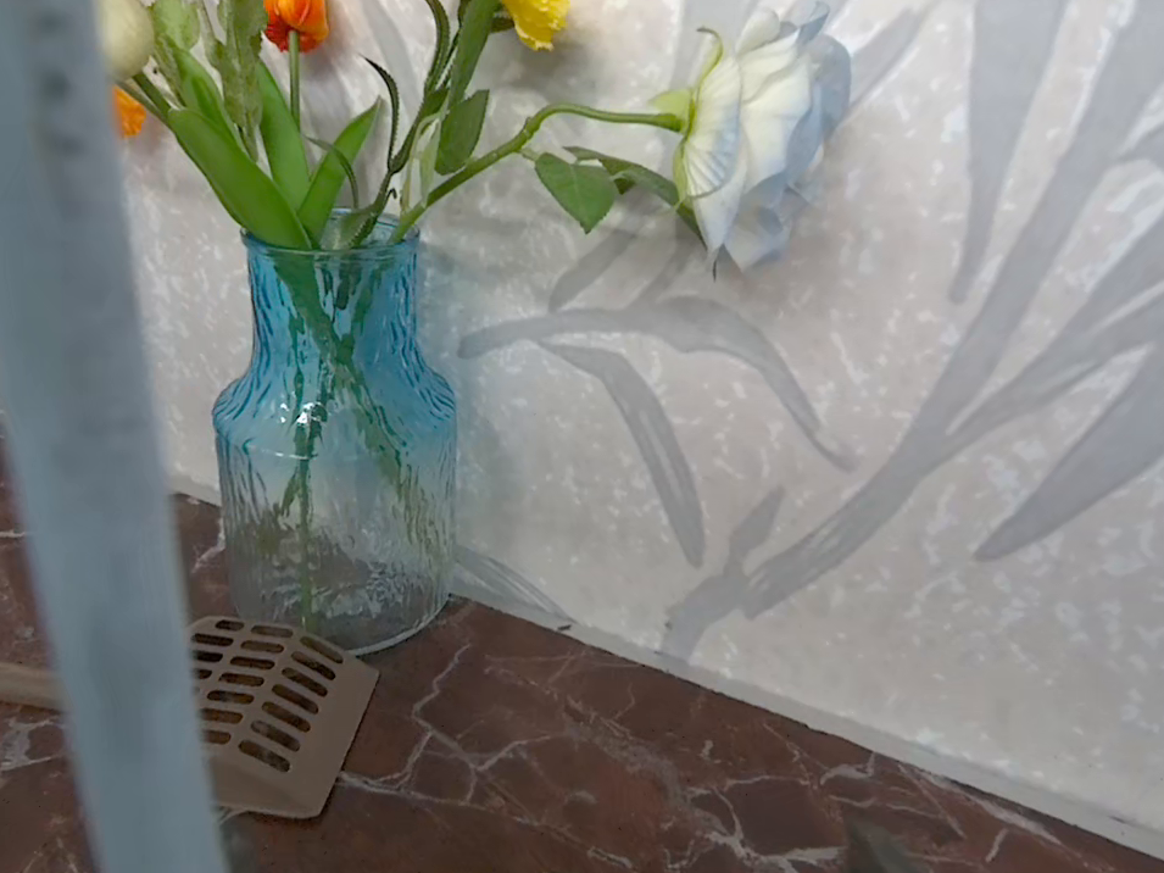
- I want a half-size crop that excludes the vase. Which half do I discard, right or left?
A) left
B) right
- A) left
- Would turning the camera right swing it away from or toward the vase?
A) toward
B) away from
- B) away from
